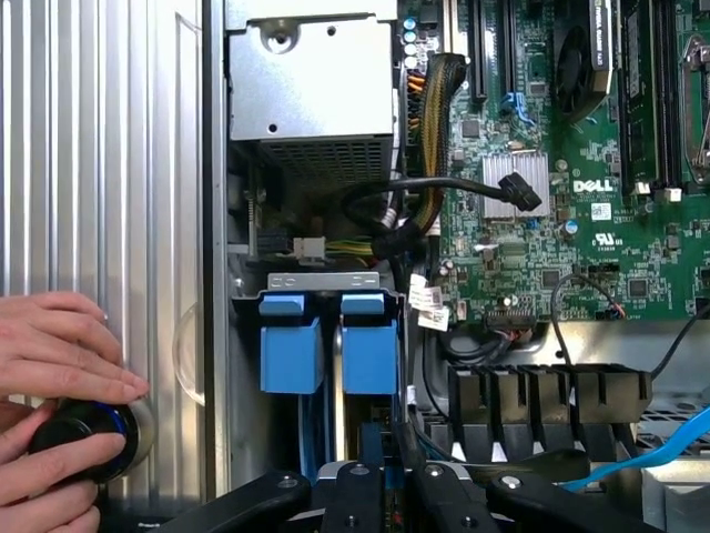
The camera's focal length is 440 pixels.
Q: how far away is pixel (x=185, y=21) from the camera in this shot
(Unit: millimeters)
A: Close to 348 millimeters.
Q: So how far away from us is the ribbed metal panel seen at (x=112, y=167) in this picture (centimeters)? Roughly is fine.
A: Its depth is about 35 centimeters.
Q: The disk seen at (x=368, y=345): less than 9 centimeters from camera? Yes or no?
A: No.
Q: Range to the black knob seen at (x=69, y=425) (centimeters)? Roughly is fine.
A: Roughly 29 centimeters from the viewpoint.
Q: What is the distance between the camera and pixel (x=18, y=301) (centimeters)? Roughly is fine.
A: Looks like 28 centimeters.
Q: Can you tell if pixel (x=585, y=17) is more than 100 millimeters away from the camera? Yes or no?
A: Yes.
